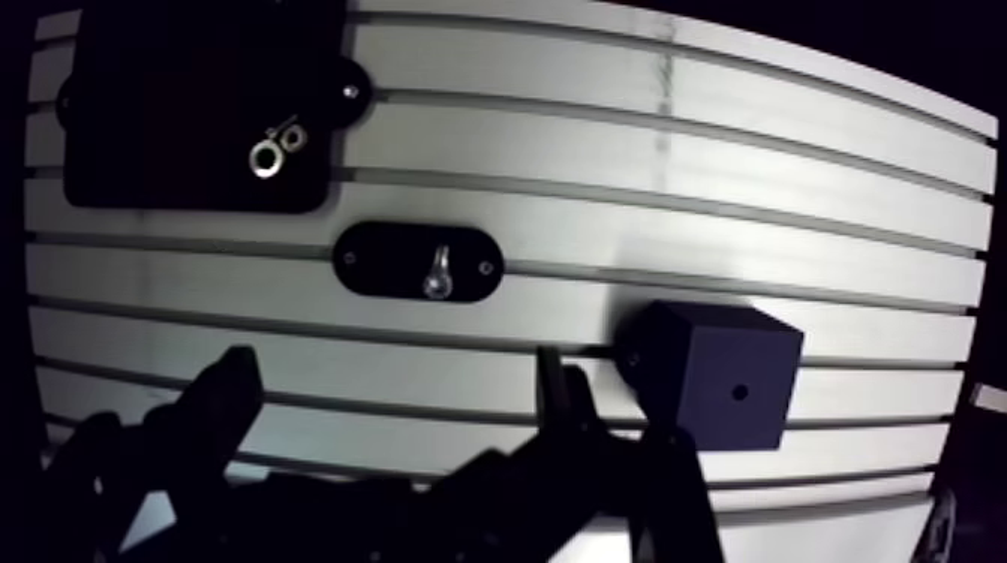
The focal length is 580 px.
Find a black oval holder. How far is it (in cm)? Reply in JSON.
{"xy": [382, 250], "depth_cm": 34.0}
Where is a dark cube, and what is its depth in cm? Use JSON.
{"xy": [708, 357], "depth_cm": 29.8}
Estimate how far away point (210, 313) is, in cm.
35.9
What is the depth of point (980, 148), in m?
0.35
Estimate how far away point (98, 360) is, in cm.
35.6
